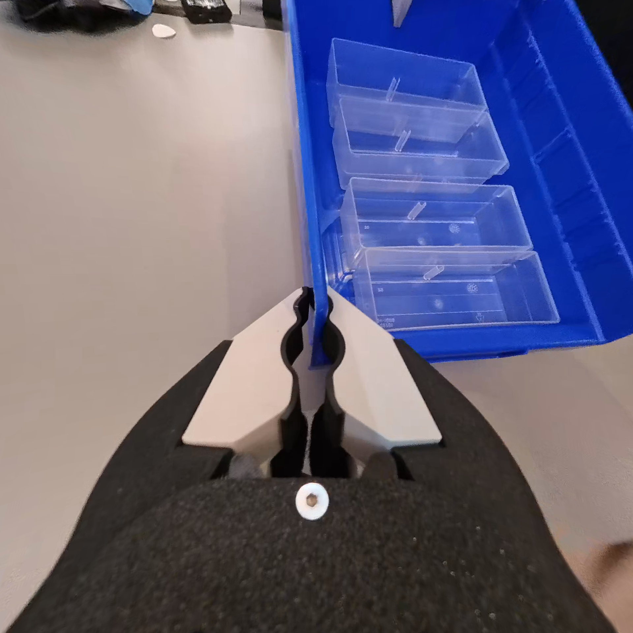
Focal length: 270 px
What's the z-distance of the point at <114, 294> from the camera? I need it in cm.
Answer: 19.7 centimeters
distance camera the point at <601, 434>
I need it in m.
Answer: 0.209 meters
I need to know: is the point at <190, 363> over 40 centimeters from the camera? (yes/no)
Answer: No
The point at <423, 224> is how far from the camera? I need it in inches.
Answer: 9.1 inches
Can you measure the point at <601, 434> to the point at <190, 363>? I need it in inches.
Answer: 12.6 inches
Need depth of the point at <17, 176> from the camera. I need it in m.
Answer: 0.220 meters
